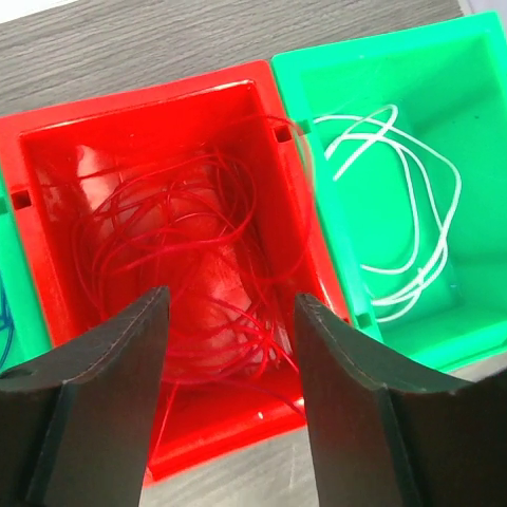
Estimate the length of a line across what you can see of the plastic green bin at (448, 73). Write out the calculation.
Actual size ≈ 17.9 cm
Opposite edges: (382, 35), (486, 356)
Size in the image = √((486 − 382)² + (356 − 35)²) = 337 px
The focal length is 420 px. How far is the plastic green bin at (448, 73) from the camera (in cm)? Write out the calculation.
Distance = focal length × actual size ÷ size in the image = 420 × 17.9 ÷ 337 = 22.3 cm
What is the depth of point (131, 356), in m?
0.10
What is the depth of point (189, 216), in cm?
24.7
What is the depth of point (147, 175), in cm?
24.1
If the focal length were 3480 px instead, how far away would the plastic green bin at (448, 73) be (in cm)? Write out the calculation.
Distance = focal length × actual size ÷ size in the image = 3480 × 17.9 ÷ 337 = 184.8 cm
